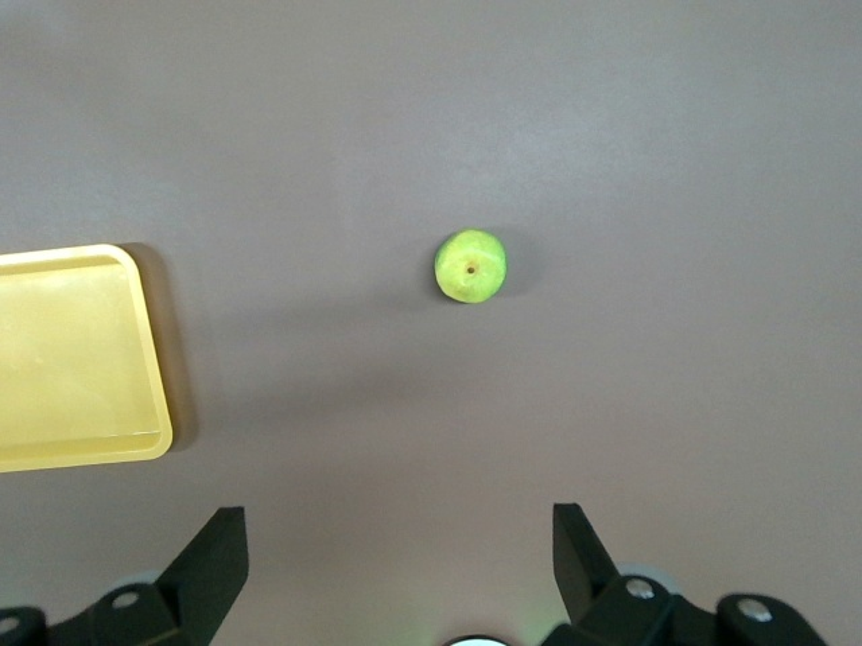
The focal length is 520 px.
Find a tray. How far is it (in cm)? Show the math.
Pixel: (82, 390)
Opposite edges: (68, 249), (87, 463)
Apparent span = √((87 − 68)² + (463 − 249)²) = 215 px
True span ≈ 25.7 cm
Distance from the camera = focal length × true span ÷ apparent span = 520 × 25.7 ÷ 215 = 62.2 cm
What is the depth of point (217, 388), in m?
0.64
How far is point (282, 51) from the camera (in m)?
0.56
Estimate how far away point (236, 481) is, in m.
0.67
